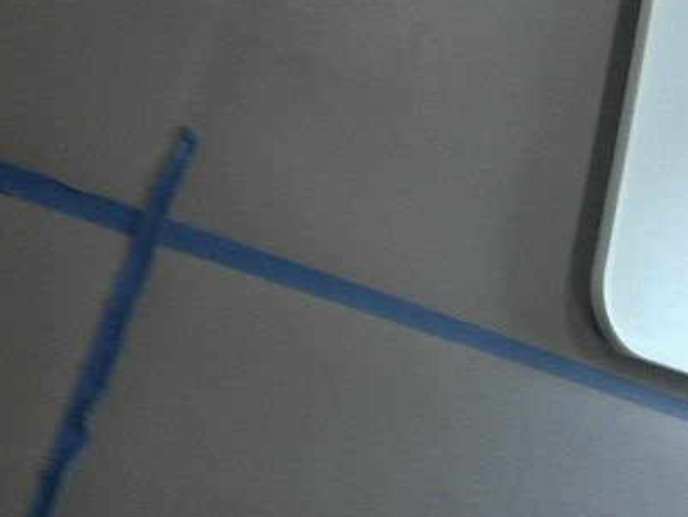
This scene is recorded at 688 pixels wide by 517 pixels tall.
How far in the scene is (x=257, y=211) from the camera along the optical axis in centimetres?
30.3

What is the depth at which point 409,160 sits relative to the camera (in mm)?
334

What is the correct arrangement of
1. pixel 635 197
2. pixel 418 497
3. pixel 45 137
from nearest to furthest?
pixel 45 137
pixel 418 497
pixel 635 197

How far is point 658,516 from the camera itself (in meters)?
0.380

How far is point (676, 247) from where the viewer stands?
0.396m

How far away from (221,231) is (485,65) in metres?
0.145

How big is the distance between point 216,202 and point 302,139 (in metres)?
0.043

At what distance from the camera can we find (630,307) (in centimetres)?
37.8

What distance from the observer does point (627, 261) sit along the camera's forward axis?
1.248 ft

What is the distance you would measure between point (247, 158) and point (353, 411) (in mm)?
106

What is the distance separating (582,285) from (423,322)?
90mm

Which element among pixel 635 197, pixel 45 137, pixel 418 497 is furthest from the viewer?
pixel 635 197

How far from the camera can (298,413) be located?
0.999ft

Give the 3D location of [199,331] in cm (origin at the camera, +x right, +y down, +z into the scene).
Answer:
(-5.1, 2.6, 29.1)

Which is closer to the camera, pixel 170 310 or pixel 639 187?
pixel 170 310

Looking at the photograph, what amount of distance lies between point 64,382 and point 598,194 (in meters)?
0.250

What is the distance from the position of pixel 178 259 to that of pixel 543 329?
0.548 ft

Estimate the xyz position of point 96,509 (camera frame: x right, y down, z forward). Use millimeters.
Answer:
(-80, 82, 272)

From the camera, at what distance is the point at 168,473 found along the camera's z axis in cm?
28.3

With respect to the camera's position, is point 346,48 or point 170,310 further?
point 346,48

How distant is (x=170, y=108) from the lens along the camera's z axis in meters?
0.293

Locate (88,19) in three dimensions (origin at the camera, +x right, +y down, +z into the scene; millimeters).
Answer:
(-87, -82, 283)

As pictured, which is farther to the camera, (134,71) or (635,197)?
(635,197)
